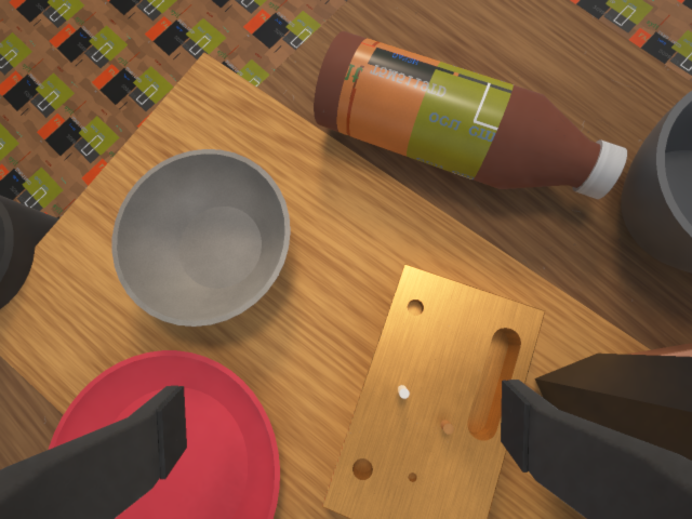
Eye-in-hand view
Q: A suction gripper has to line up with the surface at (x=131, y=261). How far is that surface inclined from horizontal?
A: ~68°.
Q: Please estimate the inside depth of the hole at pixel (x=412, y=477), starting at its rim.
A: ~0.5 cm.
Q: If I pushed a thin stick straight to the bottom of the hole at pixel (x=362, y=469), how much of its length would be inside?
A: ~1.3 cm.
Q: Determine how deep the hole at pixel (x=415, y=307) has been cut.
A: ~1.1 cm.
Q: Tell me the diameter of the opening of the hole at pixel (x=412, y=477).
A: ~0.4 cm.
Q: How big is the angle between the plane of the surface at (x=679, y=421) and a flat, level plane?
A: ~90°.
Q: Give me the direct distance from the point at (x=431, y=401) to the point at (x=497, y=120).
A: ~15.0 cm.
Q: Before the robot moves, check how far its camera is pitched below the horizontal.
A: ~78°.
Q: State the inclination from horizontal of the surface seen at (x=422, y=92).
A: ~13°.
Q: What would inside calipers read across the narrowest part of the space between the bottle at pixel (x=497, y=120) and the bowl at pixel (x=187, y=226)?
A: ~4.5 cm.
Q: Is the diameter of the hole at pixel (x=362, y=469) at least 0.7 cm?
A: Yes.
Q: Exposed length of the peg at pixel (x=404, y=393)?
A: ~1.7 cm.
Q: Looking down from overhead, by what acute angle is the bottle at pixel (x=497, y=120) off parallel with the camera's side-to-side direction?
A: ~23°.
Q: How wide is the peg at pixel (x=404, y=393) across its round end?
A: ~0.5 cm.
